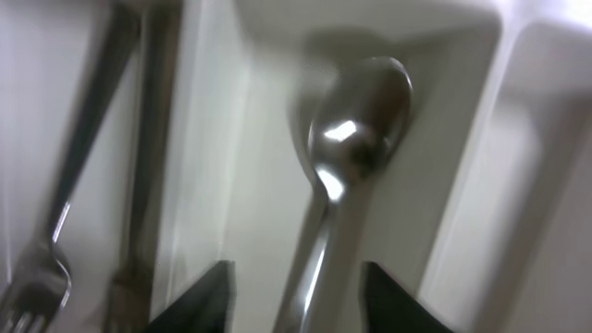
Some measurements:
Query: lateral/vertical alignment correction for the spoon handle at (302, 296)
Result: 0.2 in right and 2.6 in down to line up with the spoon handle at (302, 296).
